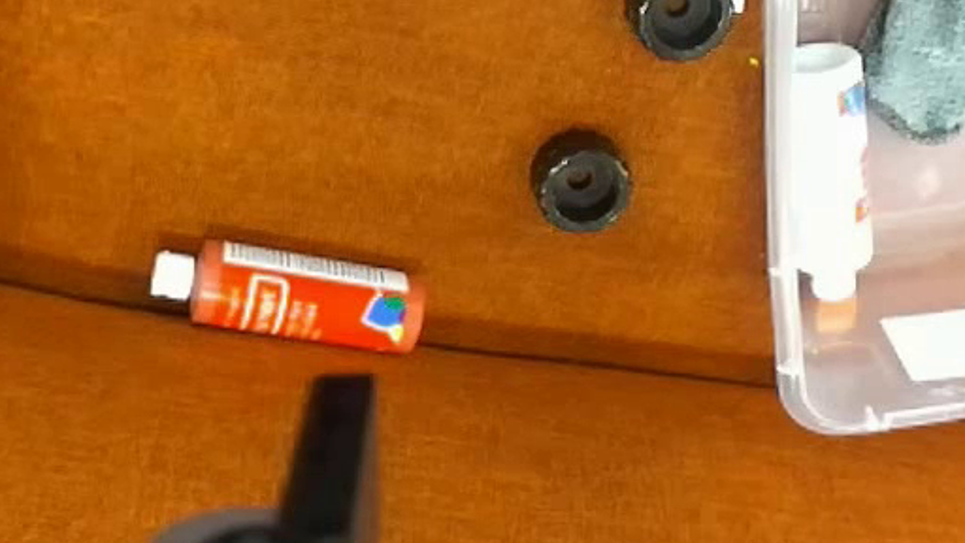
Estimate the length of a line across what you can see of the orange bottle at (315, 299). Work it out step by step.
Physical span ~ 17.5 cm
Edges: (152, 271), (423, 319)
Span in the image = sqrt((423 - 152)**2 + (319 - 271)**2) = 275 px
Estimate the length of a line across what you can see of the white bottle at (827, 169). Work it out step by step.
Physical span ~ 15.0 cm
Edges: (823, 43), (833, 299)
Span in the image = sqrt((833 - 823)**2 + (299 - 43)**2) = 256 px
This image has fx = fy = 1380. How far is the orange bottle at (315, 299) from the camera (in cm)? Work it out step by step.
Distance from the camera = focal length * physical span / span in the image = 1380 * 17.5 / 275 = 87.8 cm
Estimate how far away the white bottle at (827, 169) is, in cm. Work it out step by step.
Distance from the camera = focal length * physical span / span in the image = 1380 * 15.0 / 256 = 80.9 cm
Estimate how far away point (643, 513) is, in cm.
82.9
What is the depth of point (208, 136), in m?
0.842
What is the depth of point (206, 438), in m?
0.796
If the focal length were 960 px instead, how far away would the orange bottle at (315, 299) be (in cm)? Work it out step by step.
Distance from the camera = focal length * physical span / span in the image = 960 * 17.5 / 275 = 61.1 cm
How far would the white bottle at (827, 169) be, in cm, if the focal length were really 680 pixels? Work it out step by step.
Distance from the camera = focal length * physical span / span in the image = 680 * 15.0 / 256 = 39.8 cm
